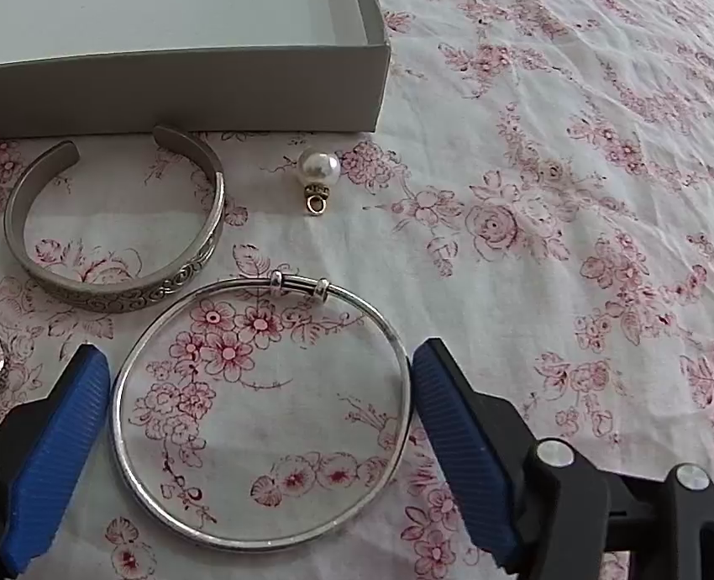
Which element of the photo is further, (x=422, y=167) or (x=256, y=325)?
(x=422, y=167)

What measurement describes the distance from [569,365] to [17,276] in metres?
0.158

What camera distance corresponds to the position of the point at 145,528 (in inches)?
3.95

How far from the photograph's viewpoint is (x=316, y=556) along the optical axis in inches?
4.08

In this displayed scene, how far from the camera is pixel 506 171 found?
0.170 metres

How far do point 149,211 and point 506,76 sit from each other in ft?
0.508

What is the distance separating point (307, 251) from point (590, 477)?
96 mm

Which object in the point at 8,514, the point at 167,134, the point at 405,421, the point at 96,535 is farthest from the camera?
the point at 167,134

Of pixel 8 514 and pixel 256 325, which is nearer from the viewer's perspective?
pixel 8 514

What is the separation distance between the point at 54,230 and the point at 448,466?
12.5 cm

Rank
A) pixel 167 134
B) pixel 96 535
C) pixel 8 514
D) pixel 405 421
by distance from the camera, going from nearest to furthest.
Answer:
pixel 8 514, pixel 96 535, pixel 405 421, pixel 167 134

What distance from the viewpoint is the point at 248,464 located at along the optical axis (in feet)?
0.367

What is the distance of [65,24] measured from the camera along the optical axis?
18.6 cm

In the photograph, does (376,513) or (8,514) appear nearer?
(8,514)

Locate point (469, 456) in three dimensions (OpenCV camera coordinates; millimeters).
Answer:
(20, 29, 87)

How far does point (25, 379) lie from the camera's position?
4.38 inches

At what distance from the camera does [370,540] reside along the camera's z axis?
10.7cm

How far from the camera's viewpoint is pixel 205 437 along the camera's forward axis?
113mm

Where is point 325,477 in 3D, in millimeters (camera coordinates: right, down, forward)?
(-6, 43, 113)

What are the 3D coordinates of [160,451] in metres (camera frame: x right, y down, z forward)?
(-0.043, 0.038, 0.109)

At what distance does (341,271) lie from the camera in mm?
142

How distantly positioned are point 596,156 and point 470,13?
102 mm

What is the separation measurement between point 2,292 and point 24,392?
3.2cm
